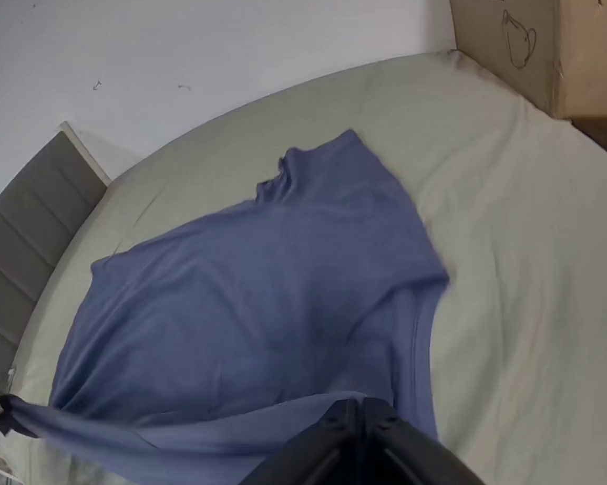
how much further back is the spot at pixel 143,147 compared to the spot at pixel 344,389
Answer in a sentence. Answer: Depth-wise, the spot at pixel 143,147 exceeds the spot at pixel 344,389 by 0.917 metres.
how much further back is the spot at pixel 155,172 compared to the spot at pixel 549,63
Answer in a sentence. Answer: Depth-wise, the spot at pixel 155,172 exceeds the spot at pixel 549,63 by 0.553 metres.
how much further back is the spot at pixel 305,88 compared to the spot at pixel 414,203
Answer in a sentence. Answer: Depth-wise, the spot at pixel 305,88 exceeds the spot at pixel 414,203 by 0.515 metres.
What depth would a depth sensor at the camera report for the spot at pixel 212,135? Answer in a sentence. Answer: The spot at pixel 212,135 sits 0.866 metres from the camera.
